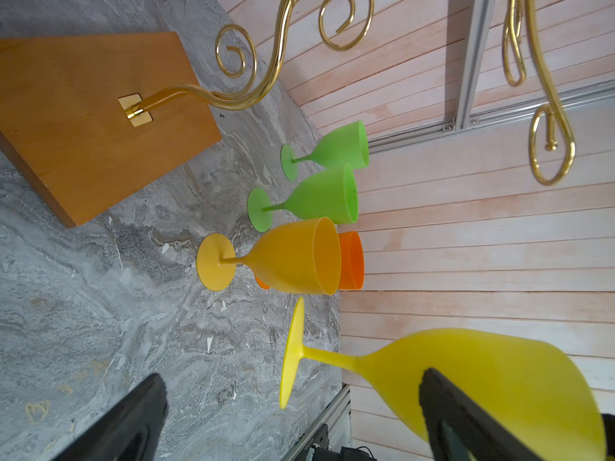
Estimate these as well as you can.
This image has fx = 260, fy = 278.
the yellow disc near (216, 274) fingertip range	10.8 inches
